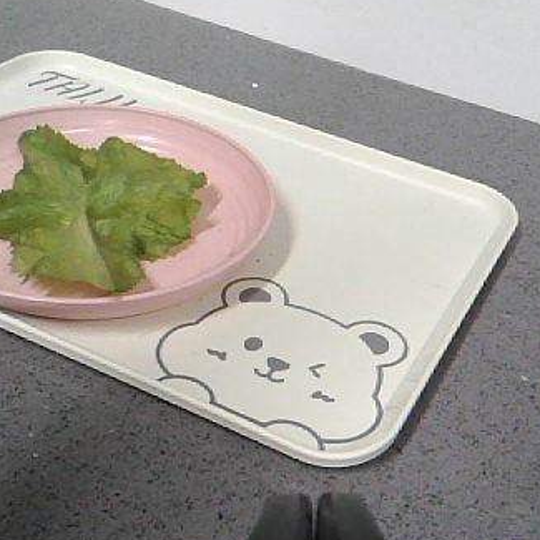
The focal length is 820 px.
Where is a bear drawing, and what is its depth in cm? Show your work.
Pixel: (271, 359)
Opposite edges: (188, 323), (379, 396)
Apparent size = √((379 - 188)² + (396 - 323)²) = 204 px
Physical size ≈ 10.5 cm
Depth = focal length · physical size / apparent size = 820 · 10.5 / 204 = 42.2 cm
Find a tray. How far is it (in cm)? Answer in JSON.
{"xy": [308, 354], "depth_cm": 41.7}
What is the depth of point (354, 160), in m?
0.570
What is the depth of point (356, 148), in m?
0.568
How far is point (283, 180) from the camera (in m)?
0.542
